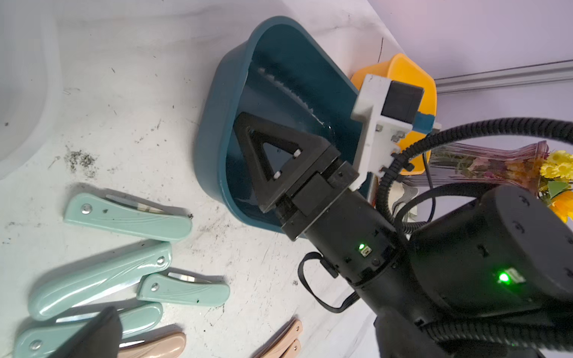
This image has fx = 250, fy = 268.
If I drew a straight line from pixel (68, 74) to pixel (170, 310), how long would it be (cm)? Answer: ~19.8 centimetres
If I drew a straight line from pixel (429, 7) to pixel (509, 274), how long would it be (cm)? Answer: ~47.8 centimetres
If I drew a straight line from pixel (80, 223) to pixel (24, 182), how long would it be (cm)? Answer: ~4.0 centimetres
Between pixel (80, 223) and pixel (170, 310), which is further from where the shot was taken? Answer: Pixel (170, 310)
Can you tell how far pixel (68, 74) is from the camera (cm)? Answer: ~15.0 centimetres
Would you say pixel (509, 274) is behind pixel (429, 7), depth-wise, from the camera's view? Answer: No
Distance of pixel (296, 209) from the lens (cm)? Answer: ~19.6 centimetres
